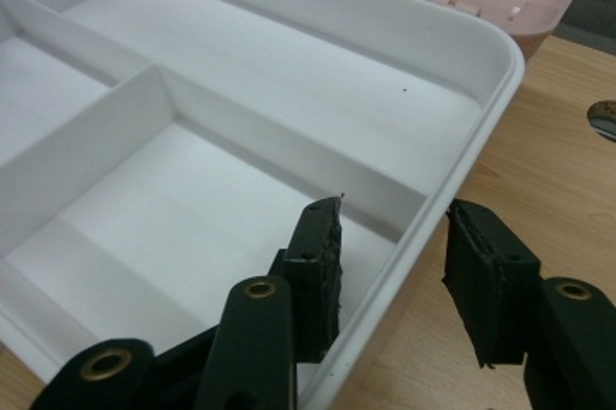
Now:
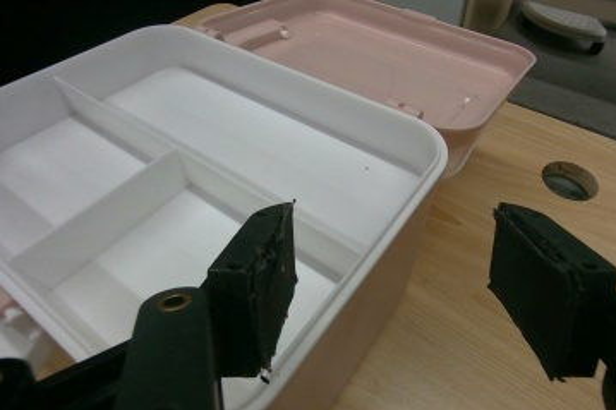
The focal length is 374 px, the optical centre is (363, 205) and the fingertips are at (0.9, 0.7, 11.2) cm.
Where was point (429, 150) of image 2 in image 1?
[498, 61]
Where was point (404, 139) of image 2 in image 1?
[459, 50]
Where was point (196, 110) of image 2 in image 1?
[177, 25]
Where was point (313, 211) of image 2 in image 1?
[346, 149]
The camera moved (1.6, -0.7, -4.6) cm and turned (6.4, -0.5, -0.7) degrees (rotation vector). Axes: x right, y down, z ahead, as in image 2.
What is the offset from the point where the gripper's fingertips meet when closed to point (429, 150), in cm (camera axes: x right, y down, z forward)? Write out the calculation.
Match in image 1: (498, 61)
Lens distortion: small
Corrected for the turn = (498, 61) rotated by (-6.4, 0.5, 0.7) degrees = (498, 108)
Disparity in x = 498 - 429 = 69 px
Pixels from centre = 498 - 363 = 135 px
Depth = (focal length · move right - pixels from centre · move ahead) / disparity = (374 · 1.6 - 135 · (-4.6)) / 69 = (598.4 - (-621)) / 69 = 1219.4 / 69 = 17.7 cm
Right of the camera = (x - centre x) · depth / focal length = (429 - 363) · 17.7 / 374 = 3.1 cm
Down from the camera = (y - centre y) · depth / focal length = (150 - 205) · 17.7 / 374 = -2.6 cm
From the fingertips = (right, down, depth) - fingertips = (3.1, -2.6, 17.7) - (0.9, 0.7, 11.2) = (2.2, -3.3, 6.5) cm
Would closing now pinch that exact spot? no
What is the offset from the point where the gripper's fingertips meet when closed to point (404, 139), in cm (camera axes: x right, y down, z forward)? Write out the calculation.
Match in image 1: (459, 50)
Lens distortion: small
Corrected for the turn = (459, 50) rotated by (-6.4, 0.5, 0.7) degrees = (460, 98)
Disparity in x = 460 - 404 = 56 px
Pixels from centre = 460 - 363 = 97 px
Depth = (focal length · move right - pixels from centre · move ahead) / disparity = (374 · 1.6 - 97 · (-4.6)) / 56 = (598.4 - (-446.2)) / 56 = 1044.6 / 56 = 18.7 cm
Right of the camera = (x - centre x) · depth / focal length = (404 - 363) · 18.7 / 374 = 2.0 cm
Down from the camera = (y - centre y) · depth / focal length = (139 - 205) · 18.7 / 374 = -3.3 cm
From the fingertips = (right, down, depth) - fingertips = (2.0, -3.3, 18.7) - (0.9, 0.7, 11.2) = (1.1, -4.0, 7.5) cm
Would closing now pinch that exact spot? no
